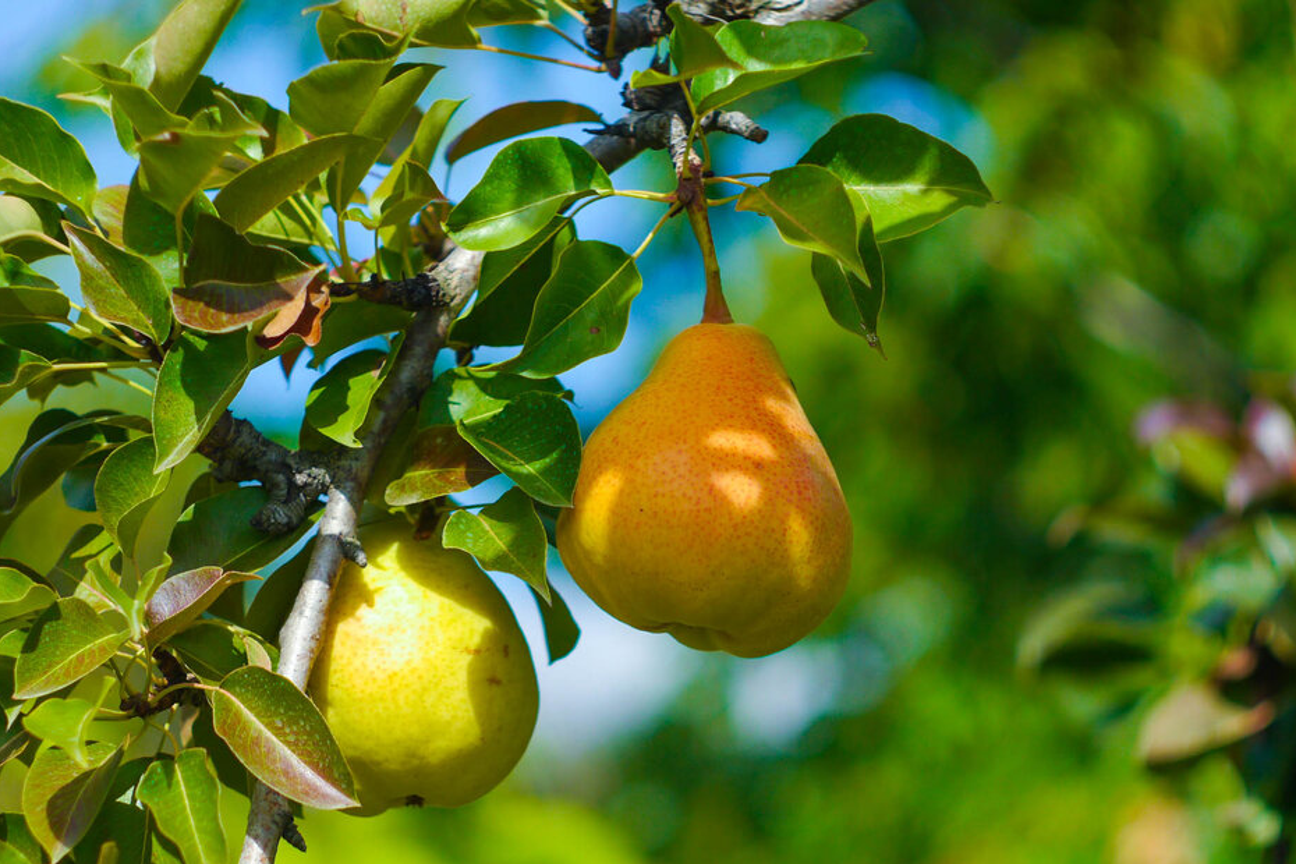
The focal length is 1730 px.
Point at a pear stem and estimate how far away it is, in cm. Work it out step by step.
Pixel: (700, 232)
Edges: (682, 141), (721, 322)
Span in pixels = √((721 − 682)² + (322 − 141)²) = 185 px
Real span ≈ 4.7 cm
Depth = focal length × real span / span in pixels = 1730 × 4.7 / 185 = 44.0 cm
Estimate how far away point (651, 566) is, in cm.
43.9
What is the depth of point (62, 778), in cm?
38.4
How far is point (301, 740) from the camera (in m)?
0.381
